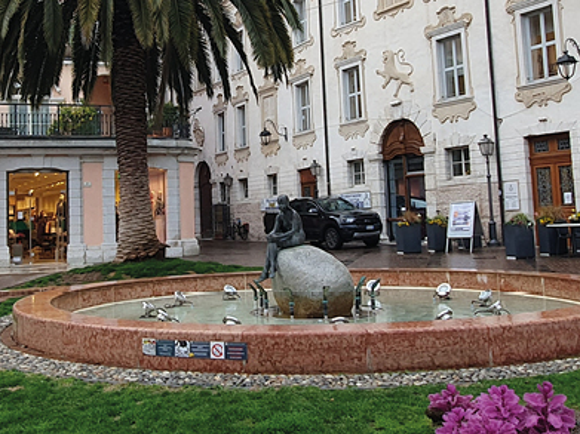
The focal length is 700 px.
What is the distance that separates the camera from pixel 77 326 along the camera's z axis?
670cm

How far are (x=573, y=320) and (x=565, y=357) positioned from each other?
0.33 metres

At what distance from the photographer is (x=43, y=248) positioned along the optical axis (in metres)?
26.4

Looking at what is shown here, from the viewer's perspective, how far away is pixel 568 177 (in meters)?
22.3

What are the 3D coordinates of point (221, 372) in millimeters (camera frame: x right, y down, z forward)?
(-603, 1333, 6145)

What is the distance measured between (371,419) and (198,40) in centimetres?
1168

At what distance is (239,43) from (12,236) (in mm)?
13283

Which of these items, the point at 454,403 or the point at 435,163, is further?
the point at 435,163

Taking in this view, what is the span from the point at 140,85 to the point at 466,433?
1303cm

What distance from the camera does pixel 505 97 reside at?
23.8m

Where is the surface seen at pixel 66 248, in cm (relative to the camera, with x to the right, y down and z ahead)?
(-819, 113, 2501)

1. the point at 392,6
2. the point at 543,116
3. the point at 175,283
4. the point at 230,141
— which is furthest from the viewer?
the point at 230,141

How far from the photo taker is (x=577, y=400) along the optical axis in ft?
16.8

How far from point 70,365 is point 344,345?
265cm

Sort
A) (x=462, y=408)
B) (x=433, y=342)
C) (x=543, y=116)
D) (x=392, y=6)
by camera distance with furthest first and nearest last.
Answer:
(x=392, y=6) > (x=543, y=116) > (x=433, y=342) > (x=462, y=408)

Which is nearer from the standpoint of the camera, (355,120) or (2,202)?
(2,202)

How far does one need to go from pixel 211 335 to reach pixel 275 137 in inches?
1170

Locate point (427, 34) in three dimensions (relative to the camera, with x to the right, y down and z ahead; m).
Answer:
(5.16, -6.90, 26.33)

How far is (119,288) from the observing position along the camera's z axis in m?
10.8

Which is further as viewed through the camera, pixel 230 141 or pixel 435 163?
pixel 230 141

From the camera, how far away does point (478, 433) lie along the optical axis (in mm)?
3801

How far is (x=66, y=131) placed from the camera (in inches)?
971

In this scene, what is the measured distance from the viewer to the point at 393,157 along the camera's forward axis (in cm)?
2874
